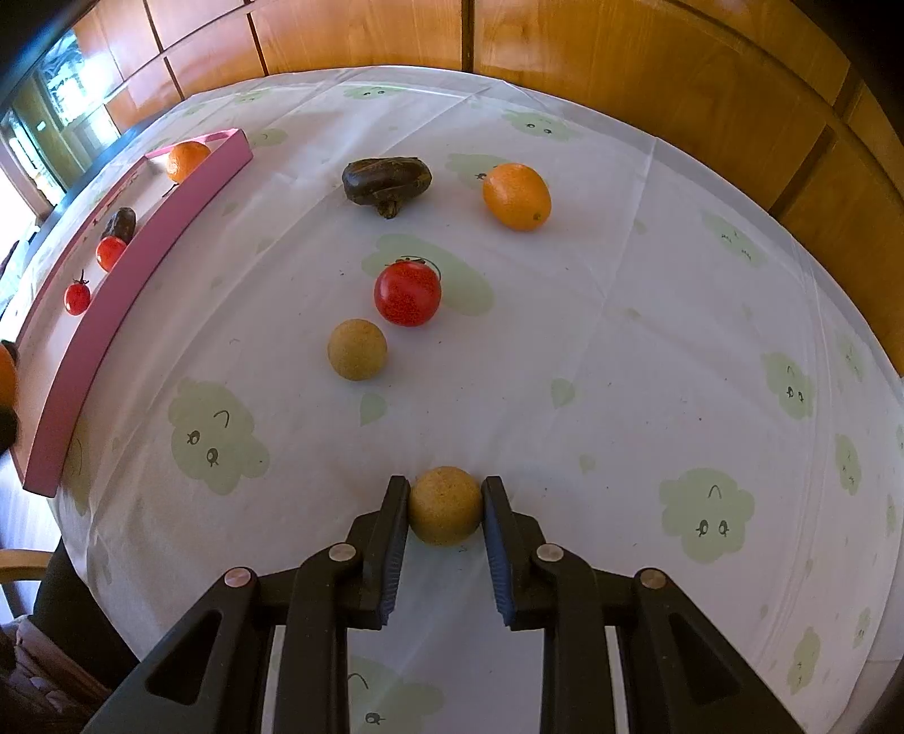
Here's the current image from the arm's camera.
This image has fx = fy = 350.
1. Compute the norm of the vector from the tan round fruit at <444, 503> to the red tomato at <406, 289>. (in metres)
Approximately 0.081 m.
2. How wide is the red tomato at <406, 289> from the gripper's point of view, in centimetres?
Approximately 2.7 cm.
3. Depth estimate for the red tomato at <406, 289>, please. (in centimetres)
Approximately 13.2 cm.
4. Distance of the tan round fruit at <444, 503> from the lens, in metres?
Approximately 0.104 m.
